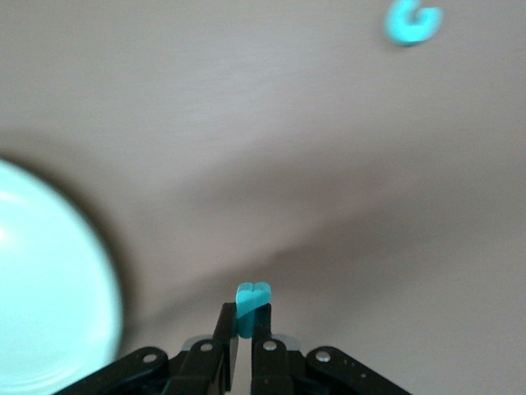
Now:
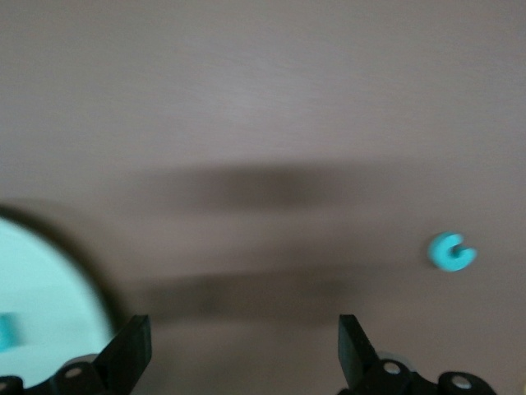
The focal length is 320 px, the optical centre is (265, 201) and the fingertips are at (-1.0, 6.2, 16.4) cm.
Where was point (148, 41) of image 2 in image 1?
out of view
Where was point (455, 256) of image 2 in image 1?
[418, 23]
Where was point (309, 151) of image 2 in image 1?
out of view
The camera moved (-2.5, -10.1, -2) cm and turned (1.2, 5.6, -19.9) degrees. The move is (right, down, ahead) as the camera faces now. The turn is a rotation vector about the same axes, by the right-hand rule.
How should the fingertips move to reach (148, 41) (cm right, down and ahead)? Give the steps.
Same point in image 1: out of view, so can't triangulate
Depth by eye ≈ 19.1 cm
Right of the camera = (x - centre x) × depth / focal length = (148 - 265) × 19.1 / 320 = -7.0 cm
Down from the camera = (y - centre y) × depth / focal length = (41 - 201) × 19.1 / 320 = -9.6 cm
From the fingertips = (right, down, depth) - fingertips = (-7.0, -9.6, 19.1) - (-1.0, 6.2, 16.4) = (-6.0, -15.8, 2.7) cm
Would closing now pinch that exact spot? no
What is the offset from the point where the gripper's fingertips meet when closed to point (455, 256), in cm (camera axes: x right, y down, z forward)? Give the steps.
Same point in image 1: (418, 23)
Lens distortion: small
Without the rotation = (418, 23) rotated by (-1.2, -5.6, 19.9) degrees = (427, 93)
Parallax in y = 93 - 256 = -163 px
Pixels from centre = 93 - 201 = -108 px
Depth = (focal length × move down - pixels from centre × move ahead) / parallax = (320 × (-10.1) - (-108) × (-2)) / (-163) = (-3232 - 216) / (-163) = -3448 / (-163) = 21.2 cm
Right of the camera = (x - centre x) × depth / focal length = (455 - 265) × 21.2 / 320 = 12.6 cm
Down from the camera = (y - centre y) × depth / focal length = (256 - 201) × 21.2 / 320 = 3.6 cm
From the fingertips = (right, down, depth) - fingertips = (12.6, 3.6, 21.2) - (-1.0, 6.2, 16.4) = (13.6, -2.6, 4.8) cm
Would closing now pinch that exact spot? no
